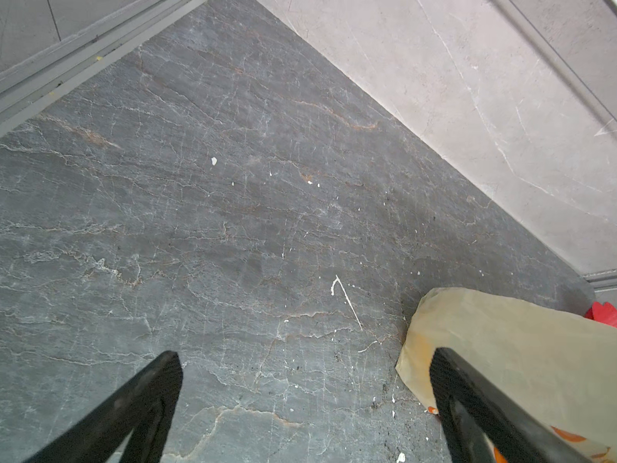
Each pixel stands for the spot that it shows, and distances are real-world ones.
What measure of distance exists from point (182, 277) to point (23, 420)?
0.13 metres

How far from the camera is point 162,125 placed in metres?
0.29

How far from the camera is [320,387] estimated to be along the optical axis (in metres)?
0.28

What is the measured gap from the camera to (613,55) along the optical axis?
38.9 centimetres

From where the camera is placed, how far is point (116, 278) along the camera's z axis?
22.8 cm

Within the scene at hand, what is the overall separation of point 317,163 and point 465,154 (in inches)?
15.62

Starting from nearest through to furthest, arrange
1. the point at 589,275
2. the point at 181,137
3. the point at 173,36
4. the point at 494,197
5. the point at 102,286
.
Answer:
the point at 102,286
the point at 181,137
the point at 173,36
the point at 494,197
the point at 589,275

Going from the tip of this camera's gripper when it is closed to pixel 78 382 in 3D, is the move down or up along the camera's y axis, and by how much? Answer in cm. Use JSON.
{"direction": "down", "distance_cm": 5.8}

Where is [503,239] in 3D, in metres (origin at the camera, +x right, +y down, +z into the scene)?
(0.428, 0.016, 0.572)

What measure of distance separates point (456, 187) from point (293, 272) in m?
0.44

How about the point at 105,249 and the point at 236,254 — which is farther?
the point at 236,254

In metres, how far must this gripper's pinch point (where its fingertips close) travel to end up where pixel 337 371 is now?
0.22

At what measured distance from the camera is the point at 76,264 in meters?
0.22

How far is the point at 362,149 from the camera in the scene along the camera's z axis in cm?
44.8

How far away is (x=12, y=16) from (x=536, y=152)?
82.7 centimetres

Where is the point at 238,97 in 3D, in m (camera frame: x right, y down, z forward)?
(-0.099, -0.178, 0.359)

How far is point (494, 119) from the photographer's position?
50.8cm

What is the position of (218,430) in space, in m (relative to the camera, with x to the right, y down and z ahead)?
(-0.077, 0.158, 0.227)

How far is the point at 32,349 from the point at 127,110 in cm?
22.3

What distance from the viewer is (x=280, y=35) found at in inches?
17.72

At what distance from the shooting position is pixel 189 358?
0.769 ft

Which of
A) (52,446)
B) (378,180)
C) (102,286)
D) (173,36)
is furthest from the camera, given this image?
(378,180)

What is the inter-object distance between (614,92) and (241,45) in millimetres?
616

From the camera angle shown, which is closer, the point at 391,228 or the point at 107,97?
the point at 107,97

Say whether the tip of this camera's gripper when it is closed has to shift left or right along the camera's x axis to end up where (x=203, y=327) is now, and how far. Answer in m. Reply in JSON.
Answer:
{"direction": "left", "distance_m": 0.098}

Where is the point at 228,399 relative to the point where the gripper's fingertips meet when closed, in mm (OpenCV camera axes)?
(-71, 93, 142)

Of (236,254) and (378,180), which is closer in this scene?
(236,254)
